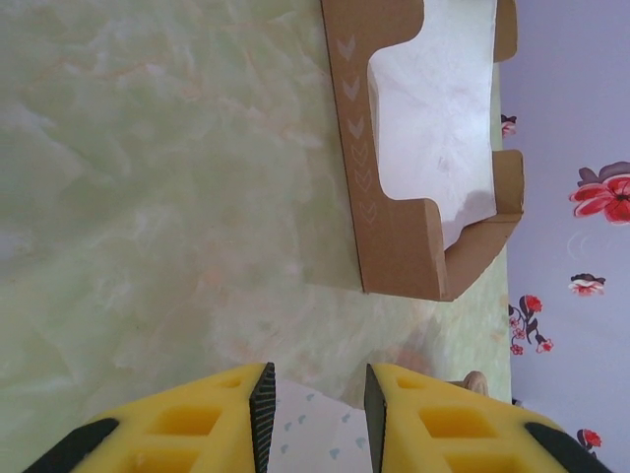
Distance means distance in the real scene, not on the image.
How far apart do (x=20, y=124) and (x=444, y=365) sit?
1.237 feet

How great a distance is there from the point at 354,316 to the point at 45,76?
0.651 ft

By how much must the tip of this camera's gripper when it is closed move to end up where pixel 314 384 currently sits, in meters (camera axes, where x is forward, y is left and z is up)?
(0.123, 0.001, -0.054)

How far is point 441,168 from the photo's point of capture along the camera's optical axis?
302 millimetres

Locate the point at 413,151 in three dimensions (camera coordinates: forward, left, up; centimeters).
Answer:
(26.3, -6.7, 5.8)

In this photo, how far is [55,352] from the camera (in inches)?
4.62

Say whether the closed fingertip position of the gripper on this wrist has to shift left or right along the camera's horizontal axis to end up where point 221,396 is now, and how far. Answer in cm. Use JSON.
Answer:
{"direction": "left", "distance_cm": 1.8}

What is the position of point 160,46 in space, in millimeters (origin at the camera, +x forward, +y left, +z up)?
(141, 57, 70)

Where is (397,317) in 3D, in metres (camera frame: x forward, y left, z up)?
(0.296, -0.063, -0.062)

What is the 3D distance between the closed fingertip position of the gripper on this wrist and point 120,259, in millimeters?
80

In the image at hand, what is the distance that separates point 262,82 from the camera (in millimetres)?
181

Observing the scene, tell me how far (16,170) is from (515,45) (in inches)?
14.81

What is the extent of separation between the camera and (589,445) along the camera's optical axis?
0.65 metres

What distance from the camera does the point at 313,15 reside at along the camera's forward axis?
0.681 ft

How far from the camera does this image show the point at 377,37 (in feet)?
0.65

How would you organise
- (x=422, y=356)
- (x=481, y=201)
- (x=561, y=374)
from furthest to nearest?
(x=561, y=374) → (x=481, y=201) → (x=422, y=356)

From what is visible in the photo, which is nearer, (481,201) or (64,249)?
(64,249)

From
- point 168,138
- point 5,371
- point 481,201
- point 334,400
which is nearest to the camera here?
point 5,371

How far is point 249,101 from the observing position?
6.89 inches

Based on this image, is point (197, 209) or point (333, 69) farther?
point (333, 69)

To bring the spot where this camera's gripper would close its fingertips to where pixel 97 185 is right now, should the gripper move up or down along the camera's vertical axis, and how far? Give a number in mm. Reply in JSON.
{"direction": "up", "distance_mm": 46}

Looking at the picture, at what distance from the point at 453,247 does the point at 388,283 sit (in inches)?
3.89

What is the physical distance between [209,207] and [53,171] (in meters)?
0.06

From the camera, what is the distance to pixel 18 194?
0.11 m

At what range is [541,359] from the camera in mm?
650

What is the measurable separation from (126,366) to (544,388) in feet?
2.41
